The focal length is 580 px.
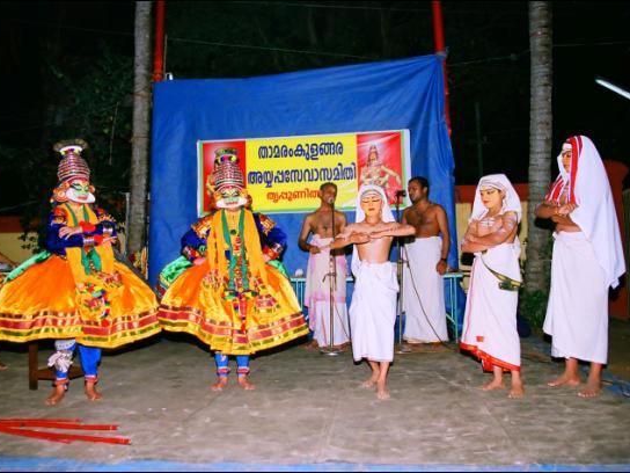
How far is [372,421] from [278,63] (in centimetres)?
1542

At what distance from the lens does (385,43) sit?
1878cm

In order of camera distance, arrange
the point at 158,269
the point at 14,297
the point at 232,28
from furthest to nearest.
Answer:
the point at 232,28
the point at 158,269
the point at 14,297

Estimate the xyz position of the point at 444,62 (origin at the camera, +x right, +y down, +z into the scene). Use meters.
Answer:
(1.80, -2.43, 8.08)

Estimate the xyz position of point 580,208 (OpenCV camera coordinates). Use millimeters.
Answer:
(2488, -266, 5450)

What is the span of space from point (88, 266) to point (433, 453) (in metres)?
3.55

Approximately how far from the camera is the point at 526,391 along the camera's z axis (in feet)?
17.8

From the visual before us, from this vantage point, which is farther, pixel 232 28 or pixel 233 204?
pixel 232 28

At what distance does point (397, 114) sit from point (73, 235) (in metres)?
4.78

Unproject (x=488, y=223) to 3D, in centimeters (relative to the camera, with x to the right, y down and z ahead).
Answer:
(168, -13, 563)

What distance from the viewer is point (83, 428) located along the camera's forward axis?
440 centimetres

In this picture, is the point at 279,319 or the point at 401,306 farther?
the point at 401,306

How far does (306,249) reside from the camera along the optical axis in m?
7.69

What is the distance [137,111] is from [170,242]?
2.24m

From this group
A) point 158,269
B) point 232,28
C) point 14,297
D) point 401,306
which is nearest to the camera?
point 14,297

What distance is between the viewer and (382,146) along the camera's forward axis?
8.20m

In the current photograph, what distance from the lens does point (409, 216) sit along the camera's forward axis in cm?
790

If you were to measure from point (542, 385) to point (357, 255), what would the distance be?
2.17 m

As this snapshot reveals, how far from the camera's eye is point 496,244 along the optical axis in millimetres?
5514

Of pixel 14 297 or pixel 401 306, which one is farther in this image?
pixel 401 306

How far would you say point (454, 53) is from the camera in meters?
18.0

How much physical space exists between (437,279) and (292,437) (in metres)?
4.00

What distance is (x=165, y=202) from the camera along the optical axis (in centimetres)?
864
